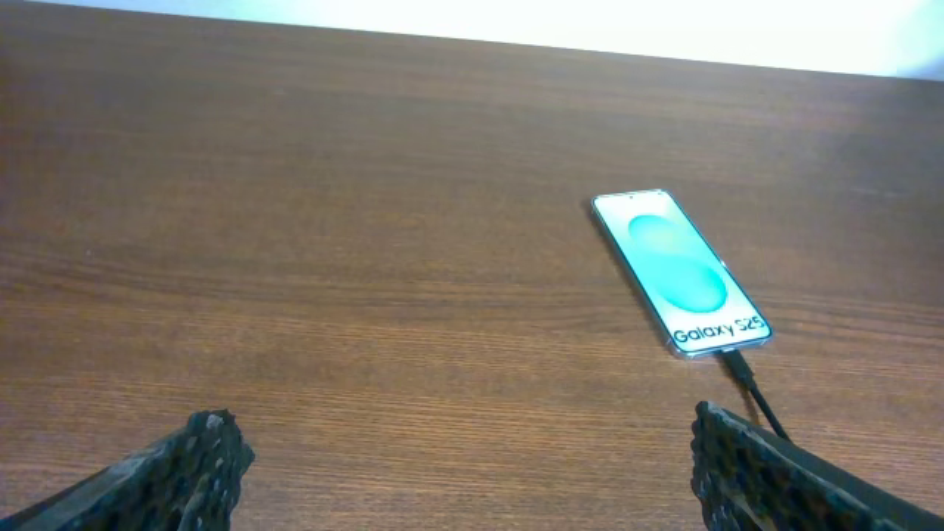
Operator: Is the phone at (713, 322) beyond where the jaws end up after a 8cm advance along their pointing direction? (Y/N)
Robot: Y
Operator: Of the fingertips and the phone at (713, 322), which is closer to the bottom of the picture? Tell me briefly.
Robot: The fingertips are nearer the bottom of the picture than the phone at (713, 322).
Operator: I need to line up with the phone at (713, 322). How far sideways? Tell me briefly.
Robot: The lateral move that lines the hand up with the phone at (713, 322) is 15.5cm right.
